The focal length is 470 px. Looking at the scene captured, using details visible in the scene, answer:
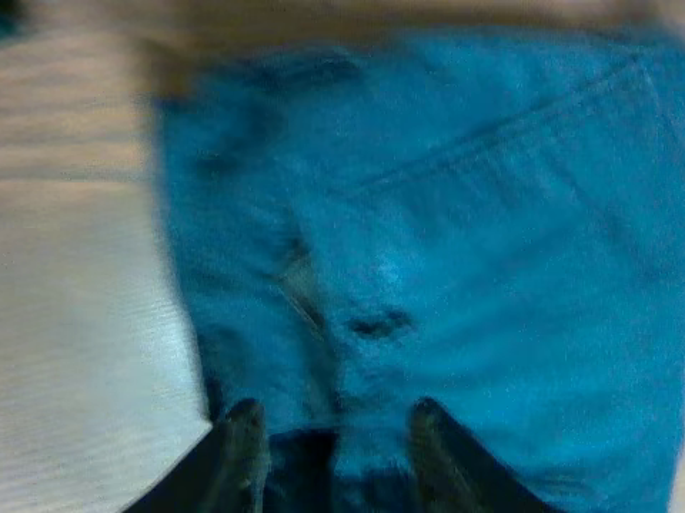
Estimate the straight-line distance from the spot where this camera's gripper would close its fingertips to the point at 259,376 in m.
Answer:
0.126

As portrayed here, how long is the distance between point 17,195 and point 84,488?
0.521 ft

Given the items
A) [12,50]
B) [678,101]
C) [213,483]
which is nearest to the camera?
[213,483]

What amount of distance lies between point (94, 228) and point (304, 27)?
0.138 metres

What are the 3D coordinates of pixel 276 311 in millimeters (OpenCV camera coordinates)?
(-30, 25, 210)

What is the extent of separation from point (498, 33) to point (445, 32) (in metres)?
0.029

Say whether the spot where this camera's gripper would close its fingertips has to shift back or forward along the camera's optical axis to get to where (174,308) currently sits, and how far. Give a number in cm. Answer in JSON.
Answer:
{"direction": "forward", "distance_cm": 14.1}

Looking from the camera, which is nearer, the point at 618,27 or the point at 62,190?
the point at 62,190

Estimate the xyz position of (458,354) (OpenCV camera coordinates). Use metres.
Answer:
(0.059, 0.049, 0.234)

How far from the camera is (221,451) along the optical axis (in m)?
0.069

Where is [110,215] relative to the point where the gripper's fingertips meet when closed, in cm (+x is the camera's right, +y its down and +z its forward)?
(-10.9, -5.3, 12.4)

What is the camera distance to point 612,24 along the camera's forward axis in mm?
250

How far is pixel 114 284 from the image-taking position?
0.227 m

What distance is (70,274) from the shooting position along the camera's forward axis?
0.222 metres

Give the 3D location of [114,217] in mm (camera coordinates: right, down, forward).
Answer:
(-109, -19, 220)

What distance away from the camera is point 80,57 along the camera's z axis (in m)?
0.202

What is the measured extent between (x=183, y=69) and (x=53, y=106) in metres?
0.059

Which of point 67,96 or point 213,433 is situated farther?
point 67,96

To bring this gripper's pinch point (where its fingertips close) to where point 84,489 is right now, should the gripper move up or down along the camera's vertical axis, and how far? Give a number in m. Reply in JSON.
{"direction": "down", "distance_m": 0.093}

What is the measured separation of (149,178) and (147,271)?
0.046 meters

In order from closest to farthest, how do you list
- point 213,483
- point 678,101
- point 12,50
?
point 213,483
point 12,50
point 678,101

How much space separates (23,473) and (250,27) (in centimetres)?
25.5

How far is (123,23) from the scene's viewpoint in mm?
203

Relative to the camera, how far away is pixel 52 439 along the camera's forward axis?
238mm

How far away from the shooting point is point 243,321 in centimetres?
20.9

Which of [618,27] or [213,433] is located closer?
[213,433]

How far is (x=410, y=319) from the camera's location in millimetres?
222
